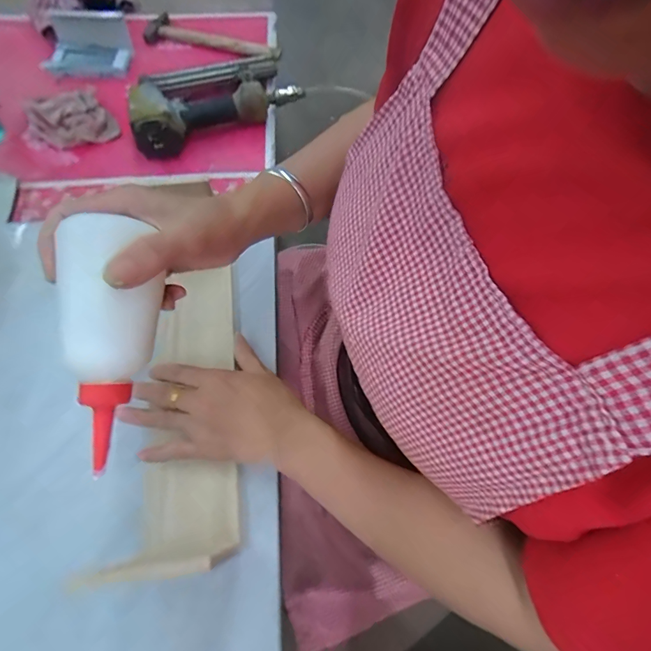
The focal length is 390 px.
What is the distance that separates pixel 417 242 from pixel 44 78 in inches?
30.65

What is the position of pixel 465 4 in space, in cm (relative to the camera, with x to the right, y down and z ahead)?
(6.9, -15.9, 19.1)

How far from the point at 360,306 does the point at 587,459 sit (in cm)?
14.1

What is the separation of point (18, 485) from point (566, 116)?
504 millimetres

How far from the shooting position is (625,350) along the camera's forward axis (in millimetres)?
129

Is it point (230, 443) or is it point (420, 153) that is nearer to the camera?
point (420, 153)

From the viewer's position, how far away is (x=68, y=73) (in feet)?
2.100

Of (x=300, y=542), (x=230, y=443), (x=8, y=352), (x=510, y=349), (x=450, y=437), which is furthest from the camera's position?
(x=300, y=542)

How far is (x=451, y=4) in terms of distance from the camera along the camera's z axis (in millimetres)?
198

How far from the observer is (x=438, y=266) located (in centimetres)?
20.5

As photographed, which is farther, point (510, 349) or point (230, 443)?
point (230, 443)

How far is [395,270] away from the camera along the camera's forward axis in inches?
9.01

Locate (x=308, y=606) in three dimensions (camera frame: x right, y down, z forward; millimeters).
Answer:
(-20, 327, 450)

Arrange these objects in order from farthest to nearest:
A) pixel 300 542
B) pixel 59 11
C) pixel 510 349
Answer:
pixel 59 11 > pixel 300 542 > pixel 510 349

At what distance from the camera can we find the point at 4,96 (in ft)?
2.022

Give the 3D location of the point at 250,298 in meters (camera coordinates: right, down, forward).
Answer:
(-0.088, -0.032, 0.450)

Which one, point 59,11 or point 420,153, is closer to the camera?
point 420,153

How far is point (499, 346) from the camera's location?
6.57 inches

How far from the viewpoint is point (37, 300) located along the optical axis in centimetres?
45.7

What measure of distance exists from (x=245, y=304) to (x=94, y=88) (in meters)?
0.489

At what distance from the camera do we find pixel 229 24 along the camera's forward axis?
729 millimetres

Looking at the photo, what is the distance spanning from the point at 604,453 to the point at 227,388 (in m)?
0.299
